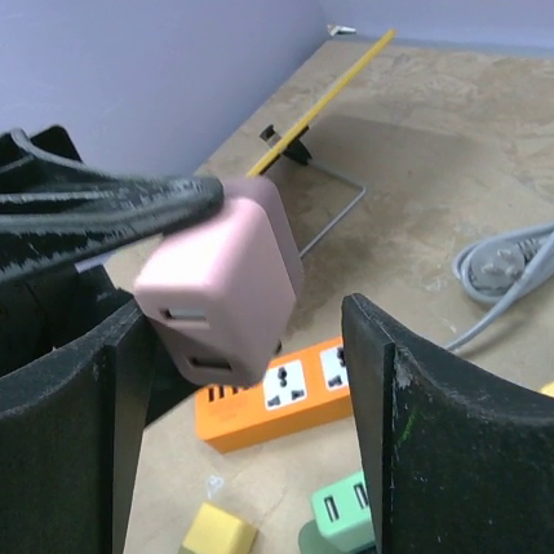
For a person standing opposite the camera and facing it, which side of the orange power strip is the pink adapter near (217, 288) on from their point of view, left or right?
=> right
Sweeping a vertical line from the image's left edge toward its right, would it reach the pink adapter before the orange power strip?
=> yes
